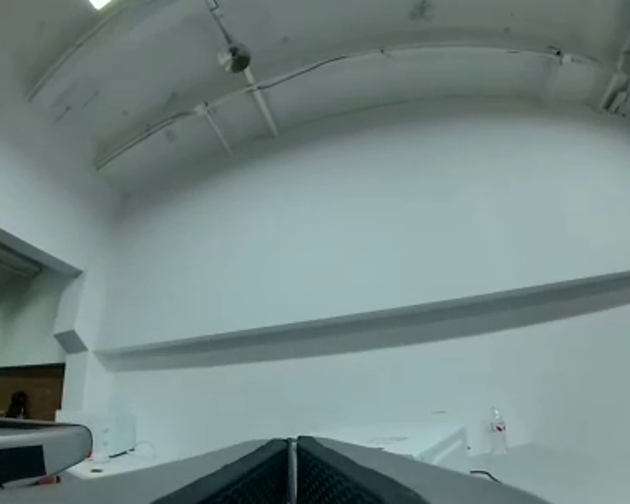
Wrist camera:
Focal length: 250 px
the microwave near 440,440/the spot at 130,451 farther from lens: The spot at 130,451
the spot at 340,130 or the spot at 188,261 in front: The spot at 188,261
the spot at 324,163 z distance from camera: 1.65 m
farther from camera (the spot at 156,231 vs the spot at 383,339): The spot at 156,231
the spot at 287,146 camera range: 1.85 m
